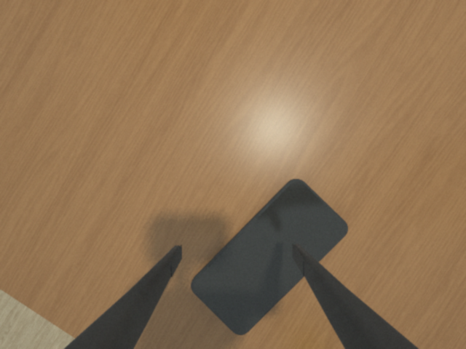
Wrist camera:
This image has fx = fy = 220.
Query: Given the gripper's current pointing direction, how far ahead of the fingertips is point column 156, row 50? I need it in inches. No need to be exact.
Result: 2
Query: Tell me the sideways offset of the phone relative to the end effector. I need it in inches. No need to be exact.
Result: 1 to the right
Query: With 2 inches more along my pointing direction, would I still be short of the phone? Reply YES or NO.
Result: NO
Query: Is the fingertip distance to point column 444, row 41 shorter than 30 inches? Reply YES or NO.
Result: YES
Query: Sideways distance, fingertips to point column 156, row 50? I need it in inches. No need to be exact.
Result: 3 to the left
Query: How much left-right adjustment before the fingers are lined up with point column 419, row 339? I need it in inches. No need to be exact.
Result: 7 to the right
